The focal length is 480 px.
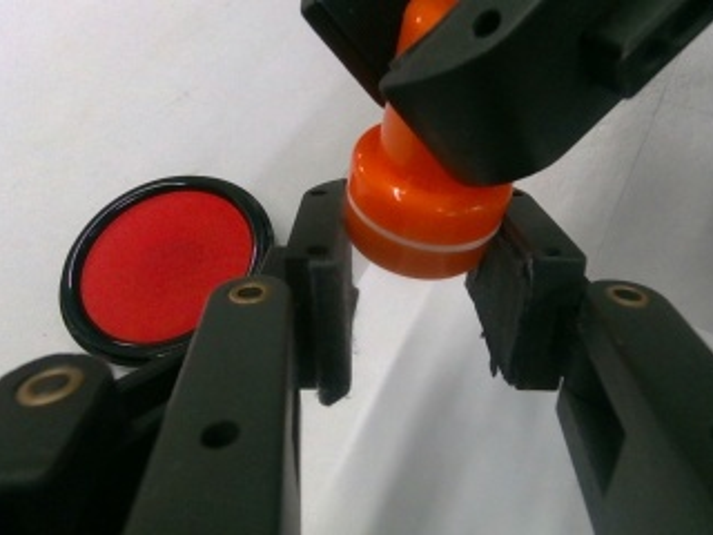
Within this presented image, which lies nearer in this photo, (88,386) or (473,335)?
(88,386)

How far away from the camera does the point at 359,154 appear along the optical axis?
0.237ft

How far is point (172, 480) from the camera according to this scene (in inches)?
1.69

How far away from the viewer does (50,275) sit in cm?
17.1

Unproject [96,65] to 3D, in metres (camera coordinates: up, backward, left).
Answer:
(0.094, -0.227, 0.120)

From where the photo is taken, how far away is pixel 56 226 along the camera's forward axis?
0.597 feet

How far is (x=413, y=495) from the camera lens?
0.410ft

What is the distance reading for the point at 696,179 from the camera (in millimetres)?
162

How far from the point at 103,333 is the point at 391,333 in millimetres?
85

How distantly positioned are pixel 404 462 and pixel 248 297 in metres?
0.081

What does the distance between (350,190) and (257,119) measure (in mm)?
139

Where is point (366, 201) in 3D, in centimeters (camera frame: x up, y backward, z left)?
(1.0, -7.1, -0.2)

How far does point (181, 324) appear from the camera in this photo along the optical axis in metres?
0.142

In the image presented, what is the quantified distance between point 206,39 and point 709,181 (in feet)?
0.721

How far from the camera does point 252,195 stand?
179mm

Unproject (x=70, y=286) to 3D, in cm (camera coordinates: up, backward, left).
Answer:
(-0.6, -15.2, 8.8)

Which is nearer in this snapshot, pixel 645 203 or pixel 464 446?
pixel 464 446

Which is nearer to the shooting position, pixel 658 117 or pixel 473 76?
pixel 473 76

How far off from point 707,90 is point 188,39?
22.6cm

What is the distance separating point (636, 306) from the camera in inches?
2.78

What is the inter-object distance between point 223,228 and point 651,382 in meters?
0.132

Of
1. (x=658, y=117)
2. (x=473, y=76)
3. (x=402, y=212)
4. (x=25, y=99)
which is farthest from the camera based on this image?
(x=25, y=99)

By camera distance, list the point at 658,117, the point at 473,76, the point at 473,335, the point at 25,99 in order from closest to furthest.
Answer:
the point at 473,76 < the point at 473,335 < the point at 658,117 < the point at 25,99
